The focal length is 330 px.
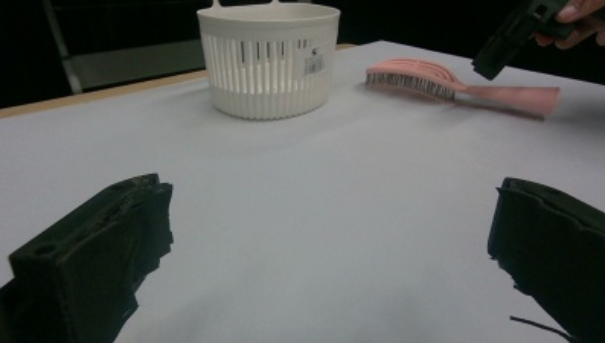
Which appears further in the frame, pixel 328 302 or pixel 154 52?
pixel 154 52

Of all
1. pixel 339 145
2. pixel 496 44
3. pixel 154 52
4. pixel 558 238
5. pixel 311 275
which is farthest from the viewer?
pixel 154 52

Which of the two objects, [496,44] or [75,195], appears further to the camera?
[496,44]

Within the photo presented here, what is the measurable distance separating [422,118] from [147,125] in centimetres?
30.5

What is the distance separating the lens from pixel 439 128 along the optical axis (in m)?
0.360

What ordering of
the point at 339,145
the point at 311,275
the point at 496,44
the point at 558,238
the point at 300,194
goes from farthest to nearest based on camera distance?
the point at 496,44 > the point at 339,145 > the point at 300,194 > the point at 311,275 > the point at 558,238

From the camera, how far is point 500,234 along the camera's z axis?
8.9 cm

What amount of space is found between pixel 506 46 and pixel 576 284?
1.139 feet

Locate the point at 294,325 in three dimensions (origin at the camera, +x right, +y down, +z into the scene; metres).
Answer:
(-0.004, 0.076, 0.161)

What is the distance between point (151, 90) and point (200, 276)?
33.3cm

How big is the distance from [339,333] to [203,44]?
1.005 feet

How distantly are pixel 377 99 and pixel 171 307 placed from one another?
0.350m

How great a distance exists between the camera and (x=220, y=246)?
204mm

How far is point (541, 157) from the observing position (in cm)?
31.3

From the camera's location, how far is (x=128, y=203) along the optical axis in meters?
0.072

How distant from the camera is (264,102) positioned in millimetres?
349

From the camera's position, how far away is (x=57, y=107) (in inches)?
15.11

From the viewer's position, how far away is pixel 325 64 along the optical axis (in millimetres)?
365

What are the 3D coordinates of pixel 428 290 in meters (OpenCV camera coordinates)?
(0.070, 0.065, 0.182)

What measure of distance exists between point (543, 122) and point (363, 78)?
0.236 meters

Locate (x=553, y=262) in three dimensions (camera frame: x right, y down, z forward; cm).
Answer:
(5.6, 2.0, 7.4)

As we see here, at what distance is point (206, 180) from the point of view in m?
0.263
